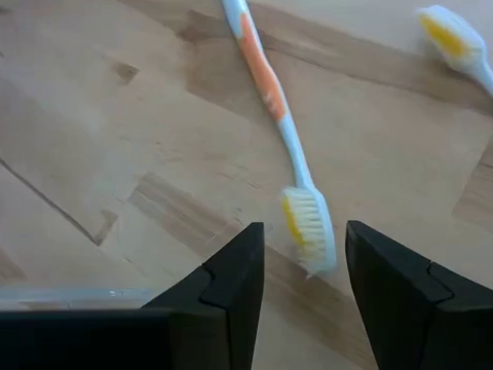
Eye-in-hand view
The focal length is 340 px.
Looking down the gripper's axis, the fingertips are behind the orange-and-white toothbrush located at 290,136 by 5.0 cm.
To center the orange-and-white toothbrush located at 290,136 on the tool axis, the gripper moves 0.6 cm to the left and 2.3 cm up.
